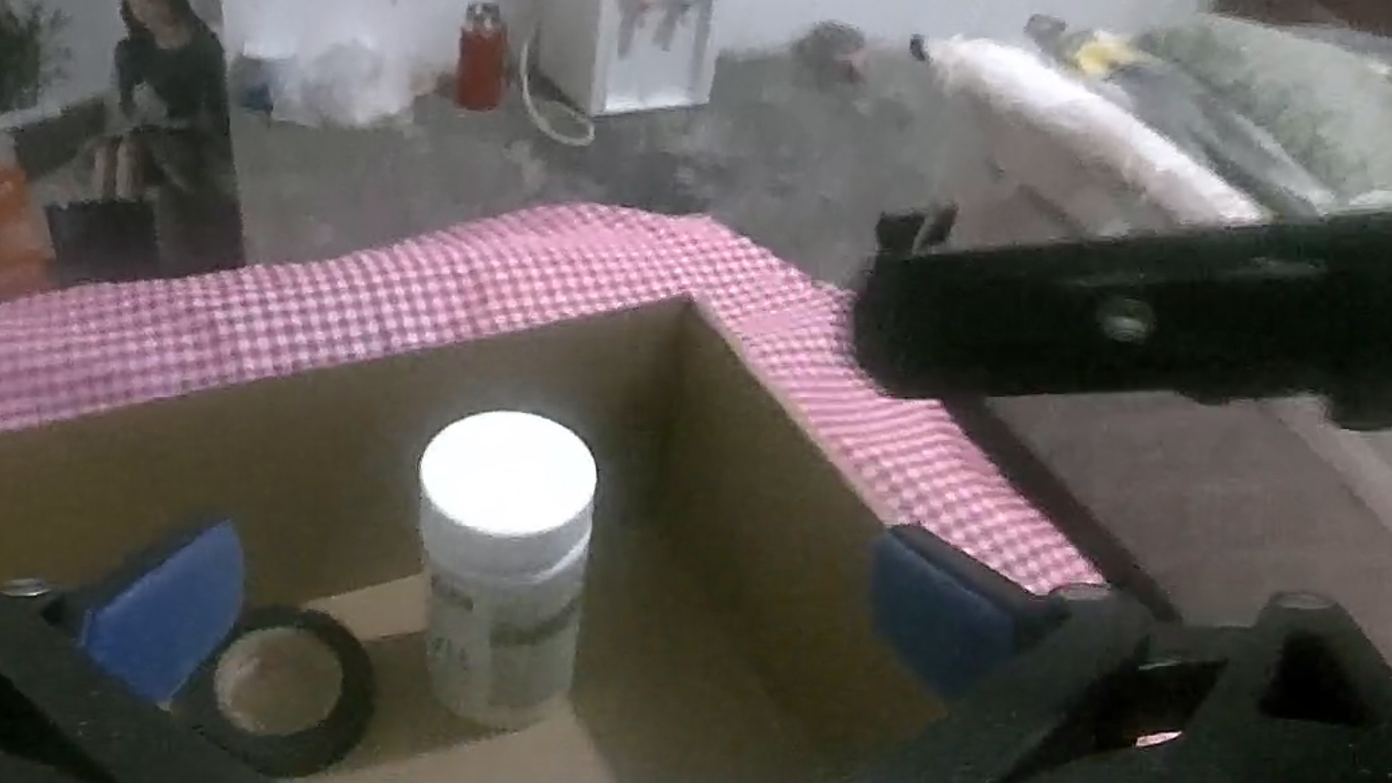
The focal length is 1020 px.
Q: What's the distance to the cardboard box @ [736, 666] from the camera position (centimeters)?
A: ~34.5 centimeters
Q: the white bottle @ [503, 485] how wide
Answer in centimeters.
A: ~4.5 centimeters
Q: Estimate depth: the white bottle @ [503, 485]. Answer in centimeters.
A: ~27.7 centimeters
